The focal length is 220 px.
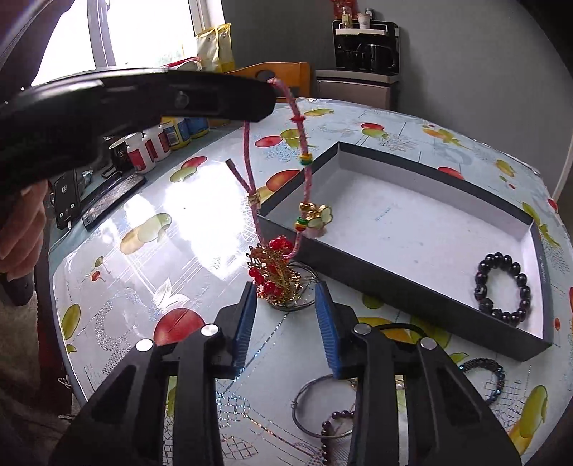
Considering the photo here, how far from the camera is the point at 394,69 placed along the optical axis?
33.32 inches

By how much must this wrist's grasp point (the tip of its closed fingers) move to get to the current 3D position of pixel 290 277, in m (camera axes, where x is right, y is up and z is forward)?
(0.004, 0.006, 0.025)

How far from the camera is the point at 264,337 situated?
0.494ft

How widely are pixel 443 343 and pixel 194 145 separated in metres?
0.546

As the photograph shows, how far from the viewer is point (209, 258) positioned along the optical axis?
0.211 meters

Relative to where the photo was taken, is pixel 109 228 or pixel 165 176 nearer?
pixel 109 228

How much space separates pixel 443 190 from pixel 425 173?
0.032 meters

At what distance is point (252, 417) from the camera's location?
10.8cm

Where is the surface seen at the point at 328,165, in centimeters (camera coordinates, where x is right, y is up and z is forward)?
(5.7, 8.8, 26.7)

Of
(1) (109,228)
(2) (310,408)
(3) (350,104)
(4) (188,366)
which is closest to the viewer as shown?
(4) (188,366)

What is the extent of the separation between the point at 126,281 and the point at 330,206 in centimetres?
24.7

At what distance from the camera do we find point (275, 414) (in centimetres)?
10.9

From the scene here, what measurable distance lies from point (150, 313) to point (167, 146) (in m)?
0.409

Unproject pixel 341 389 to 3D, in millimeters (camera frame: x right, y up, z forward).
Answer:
(38, -101, 116)

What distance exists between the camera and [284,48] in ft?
3.446

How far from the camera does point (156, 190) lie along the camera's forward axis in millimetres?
329

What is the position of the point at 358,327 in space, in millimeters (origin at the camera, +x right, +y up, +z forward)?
(29, -36, 77)

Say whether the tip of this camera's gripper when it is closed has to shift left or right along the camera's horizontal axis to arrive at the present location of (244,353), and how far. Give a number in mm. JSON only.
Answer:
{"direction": "left", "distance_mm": 17}

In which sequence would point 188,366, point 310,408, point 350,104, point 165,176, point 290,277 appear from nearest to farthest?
point 188,366, point 310,408, point 290,277, point 165,176, point 350,104

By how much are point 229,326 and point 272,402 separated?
0.263 feet

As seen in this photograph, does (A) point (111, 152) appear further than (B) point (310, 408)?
Yes

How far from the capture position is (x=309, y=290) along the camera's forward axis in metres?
0.174

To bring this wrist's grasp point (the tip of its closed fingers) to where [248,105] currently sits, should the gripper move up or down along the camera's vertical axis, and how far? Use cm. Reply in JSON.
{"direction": "up", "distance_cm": 8.5}

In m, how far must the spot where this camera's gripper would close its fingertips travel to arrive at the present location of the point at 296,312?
0.041

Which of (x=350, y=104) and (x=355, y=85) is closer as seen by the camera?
(x=350, y=104)

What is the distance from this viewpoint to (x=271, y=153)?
0.356m

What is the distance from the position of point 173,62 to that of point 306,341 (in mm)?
1067
